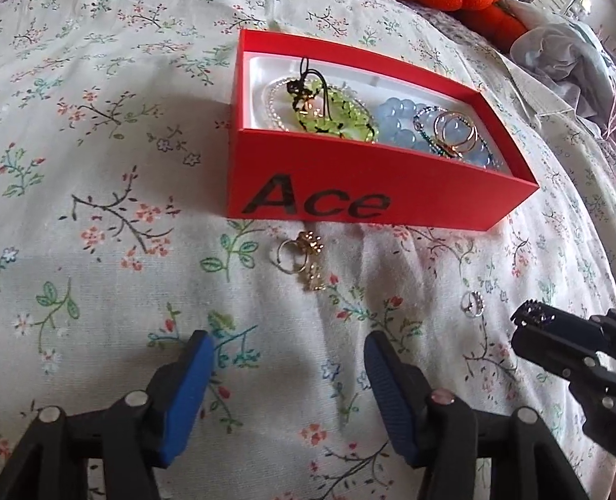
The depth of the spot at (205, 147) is 160 mm.
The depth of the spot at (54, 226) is 107 mm.
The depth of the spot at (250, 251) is 140 mm.
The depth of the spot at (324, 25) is 313 mm.
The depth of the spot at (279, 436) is 106 mm.
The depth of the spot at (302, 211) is 149 mm.
